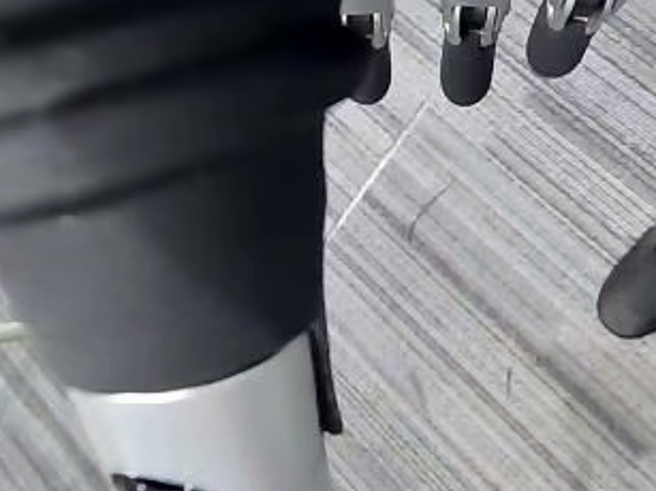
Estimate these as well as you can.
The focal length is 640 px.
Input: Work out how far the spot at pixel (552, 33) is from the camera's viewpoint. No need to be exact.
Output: 0.17 m
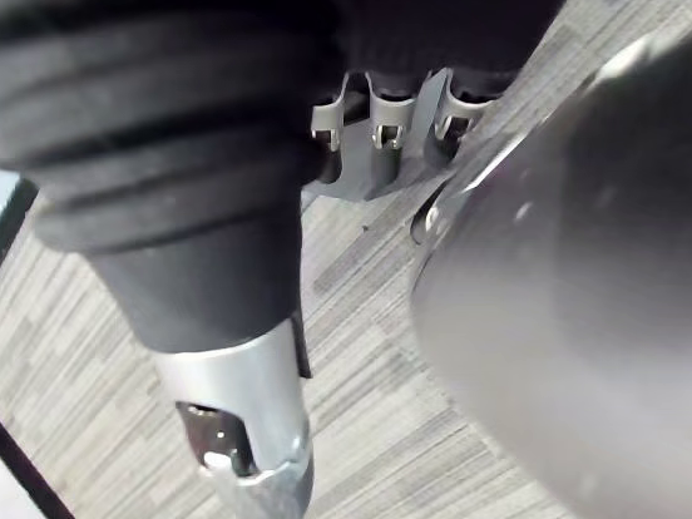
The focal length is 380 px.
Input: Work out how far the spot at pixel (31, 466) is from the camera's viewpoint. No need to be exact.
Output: 0.95 m
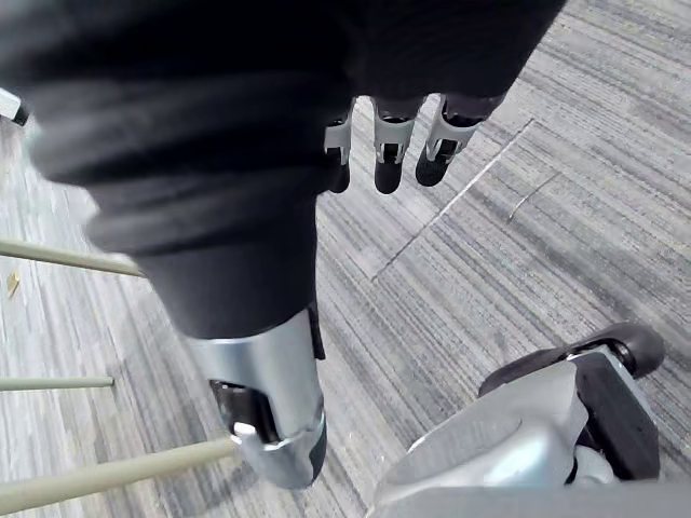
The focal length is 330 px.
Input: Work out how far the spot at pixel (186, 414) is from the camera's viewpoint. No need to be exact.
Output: 0.66 m
